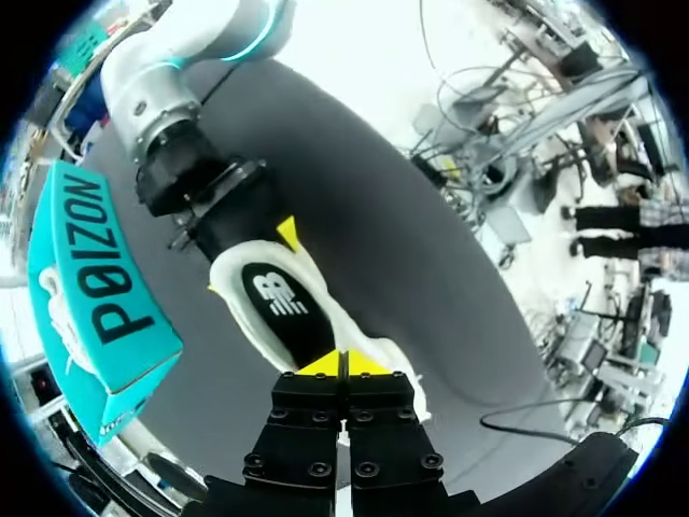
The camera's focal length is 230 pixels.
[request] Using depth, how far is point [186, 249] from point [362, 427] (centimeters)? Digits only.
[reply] 23.3
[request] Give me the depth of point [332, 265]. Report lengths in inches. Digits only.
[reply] 10.5
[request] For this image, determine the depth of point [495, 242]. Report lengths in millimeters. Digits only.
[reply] 994
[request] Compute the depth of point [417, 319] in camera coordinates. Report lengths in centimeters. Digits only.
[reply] 27.4
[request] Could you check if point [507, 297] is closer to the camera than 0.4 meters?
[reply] yes
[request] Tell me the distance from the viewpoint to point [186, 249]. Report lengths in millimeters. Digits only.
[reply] 199
